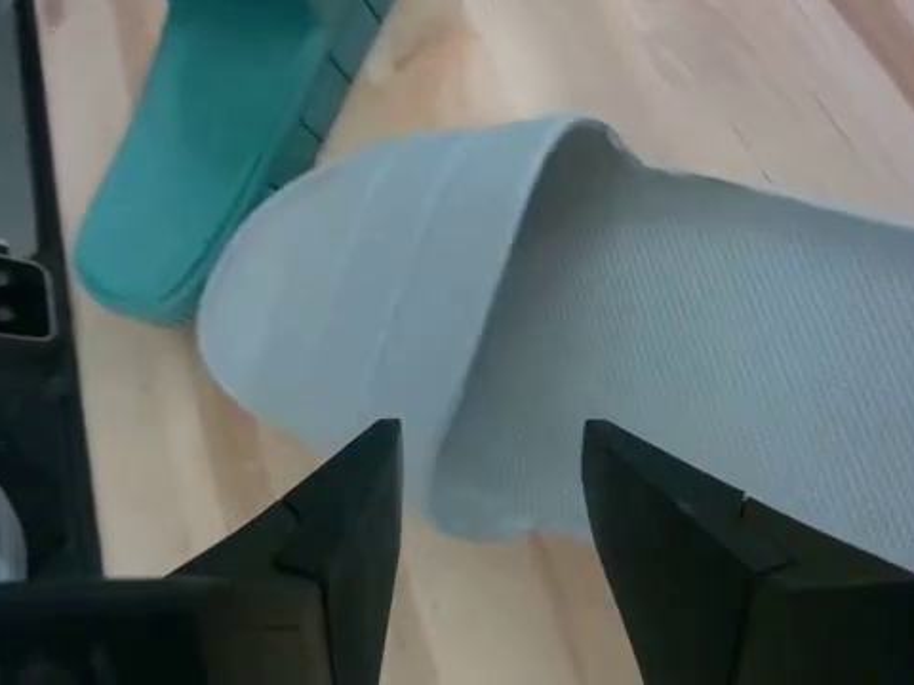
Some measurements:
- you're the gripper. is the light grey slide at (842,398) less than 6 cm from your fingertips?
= No
